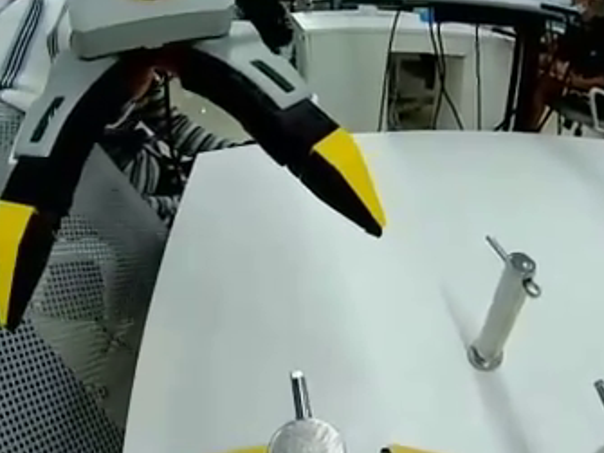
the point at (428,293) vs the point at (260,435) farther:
The point at (428,293).
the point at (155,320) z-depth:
208 millimeters.
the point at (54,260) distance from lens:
196 millimeters.
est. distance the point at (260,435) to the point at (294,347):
51 millimeters.
